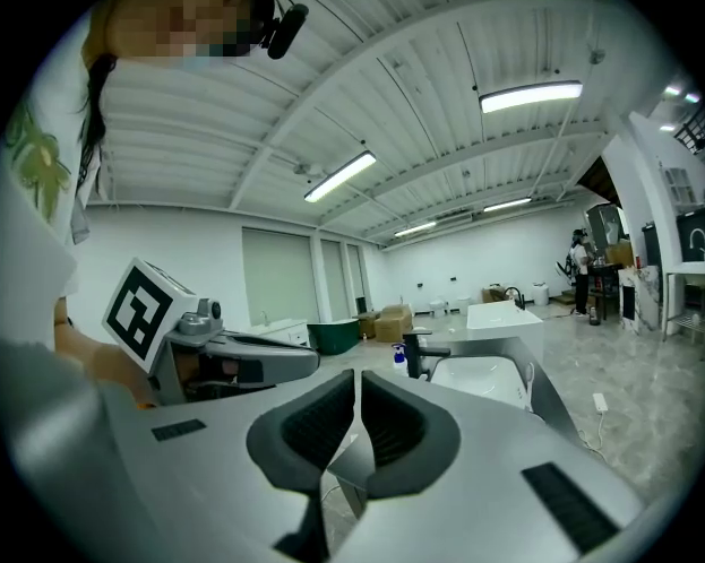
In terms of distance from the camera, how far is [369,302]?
4973 millimetres

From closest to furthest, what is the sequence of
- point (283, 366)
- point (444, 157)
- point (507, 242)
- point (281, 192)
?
1. point (283, 366)
2. point (444, 157)
3. point (281, 192)
4. point (507, 242)

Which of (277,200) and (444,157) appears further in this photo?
(277,200)

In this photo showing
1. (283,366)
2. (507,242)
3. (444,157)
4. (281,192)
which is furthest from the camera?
(507,242)

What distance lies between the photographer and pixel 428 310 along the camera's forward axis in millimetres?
5062

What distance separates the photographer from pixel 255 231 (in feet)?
10.051

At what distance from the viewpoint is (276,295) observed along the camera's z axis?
10.480 ft

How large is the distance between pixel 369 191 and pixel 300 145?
1.609 metres

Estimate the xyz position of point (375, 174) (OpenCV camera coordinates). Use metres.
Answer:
(0.367, -1.800, 2.604)

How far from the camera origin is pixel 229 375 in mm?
108

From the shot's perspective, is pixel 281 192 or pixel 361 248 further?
pixel 361 248

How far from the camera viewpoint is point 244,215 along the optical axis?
2.804m

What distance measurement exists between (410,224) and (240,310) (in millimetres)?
4460

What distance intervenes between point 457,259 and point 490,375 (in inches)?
195.24

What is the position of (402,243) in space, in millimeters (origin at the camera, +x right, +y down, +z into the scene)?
(1532, -1179, 5102)

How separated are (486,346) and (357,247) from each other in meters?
4.731

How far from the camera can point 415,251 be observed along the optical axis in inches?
207.10

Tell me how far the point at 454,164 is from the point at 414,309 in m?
4.233

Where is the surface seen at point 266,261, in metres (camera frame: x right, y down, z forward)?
(-1.685, -0.395, 3.162)

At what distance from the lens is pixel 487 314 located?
1.841 m

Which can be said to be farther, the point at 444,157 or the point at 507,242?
the point at 507,242

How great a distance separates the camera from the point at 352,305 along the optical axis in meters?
4.590

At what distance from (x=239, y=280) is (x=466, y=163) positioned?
170.33 inches
